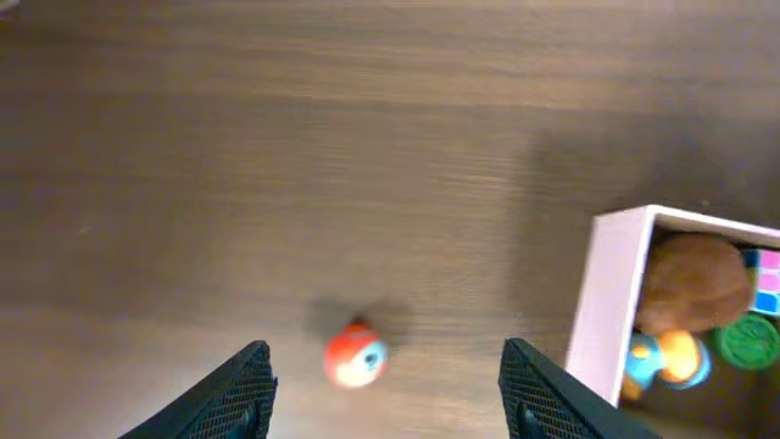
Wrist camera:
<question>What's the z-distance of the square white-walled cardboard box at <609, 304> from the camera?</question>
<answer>35.2 cm</answer>
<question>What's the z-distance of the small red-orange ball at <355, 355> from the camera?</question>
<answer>38.1 cm</answer>
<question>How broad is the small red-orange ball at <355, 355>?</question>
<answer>6.3 cm</answer>
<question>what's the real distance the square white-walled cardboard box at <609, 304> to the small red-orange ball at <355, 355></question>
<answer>23.8 cm</answer>
